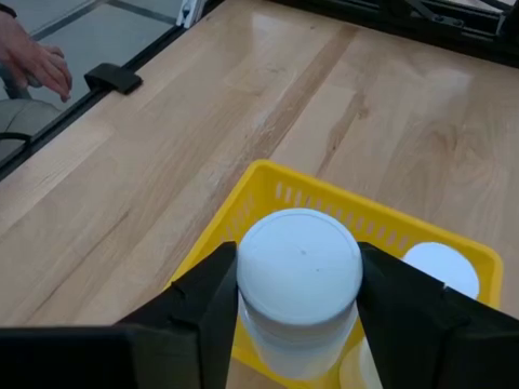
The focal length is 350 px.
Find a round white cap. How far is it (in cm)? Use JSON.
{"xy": [300, 255], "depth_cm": 10.3}
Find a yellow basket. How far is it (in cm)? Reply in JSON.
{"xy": [274, 188], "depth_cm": 23.1}
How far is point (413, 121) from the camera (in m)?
0.34
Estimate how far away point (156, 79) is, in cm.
37.0
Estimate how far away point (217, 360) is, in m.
0.08
